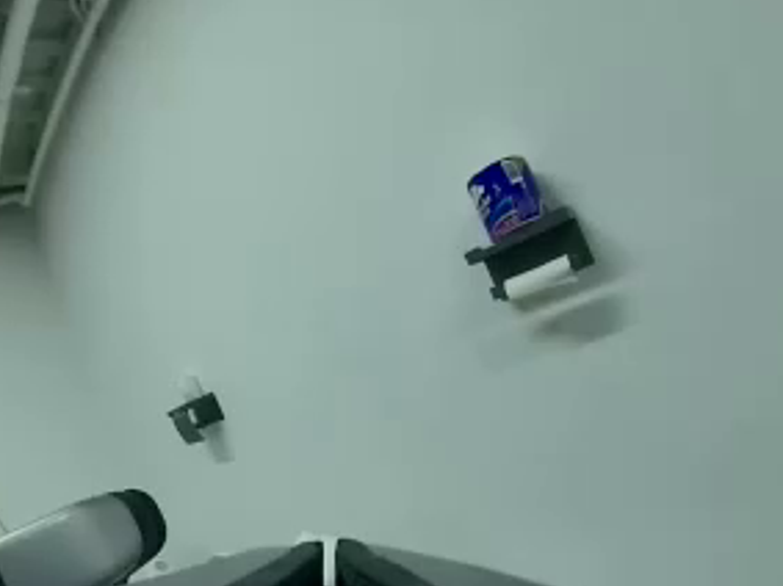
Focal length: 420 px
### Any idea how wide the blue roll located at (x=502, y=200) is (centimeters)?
10.0 cm

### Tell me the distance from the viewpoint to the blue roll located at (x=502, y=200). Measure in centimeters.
58.2 cm

